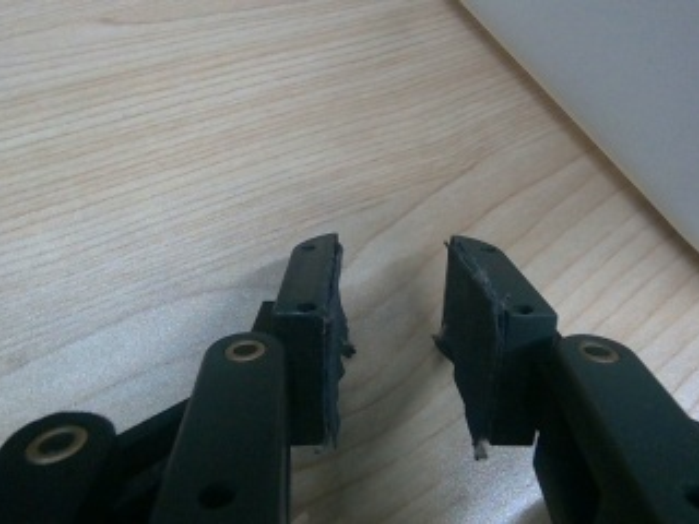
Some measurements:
how far is it the spot at pixel (219, 367) to the spot at pixel (237, 374)
In millimeters, please. Format: JSON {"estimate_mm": 3}
How distant is the spot at pixel (309, 182) from the spot at pixel (169, 60), in millimeters? Format: JSON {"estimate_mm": 60}
At what distance from the camera does the spot at pixel (643, 66) appear, in millimeters? Format: JSON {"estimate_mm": 113}
